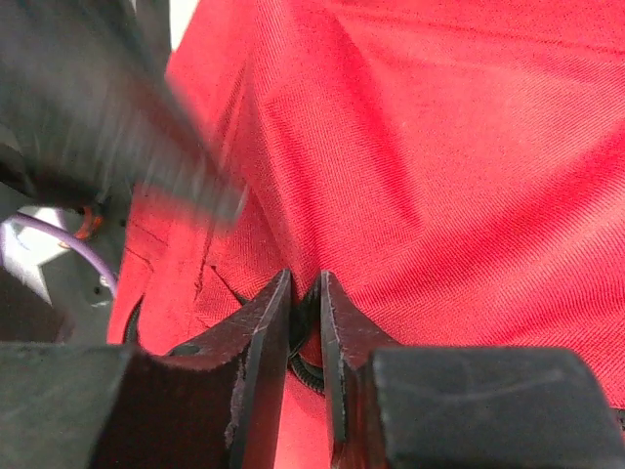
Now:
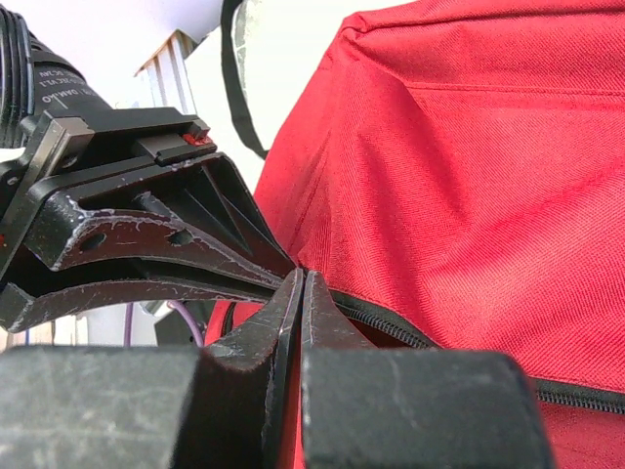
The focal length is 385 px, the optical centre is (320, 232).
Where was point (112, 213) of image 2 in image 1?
moved
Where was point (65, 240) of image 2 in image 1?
out of view
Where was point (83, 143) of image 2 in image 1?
moved
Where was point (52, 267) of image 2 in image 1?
out of view
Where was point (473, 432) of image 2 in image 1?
on the gripper
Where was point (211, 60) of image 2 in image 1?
out of view
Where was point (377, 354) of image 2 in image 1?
on the gripper
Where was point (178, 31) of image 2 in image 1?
out of view
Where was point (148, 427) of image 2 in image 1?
on the gripper
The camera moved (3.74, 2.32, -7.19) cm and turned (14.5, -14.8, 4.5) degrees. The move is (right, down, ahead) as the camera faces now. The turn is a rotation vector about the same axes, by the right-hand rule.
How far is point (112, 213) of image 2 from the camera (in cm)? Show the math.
Match in image 1: it moved, so can't triangulate
Depth ≈ 11.2 cm
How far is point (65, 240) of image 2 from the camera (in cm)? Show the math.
Match in image 1: out of view, so can't triangulate
Depth ≈ 10.7 cm
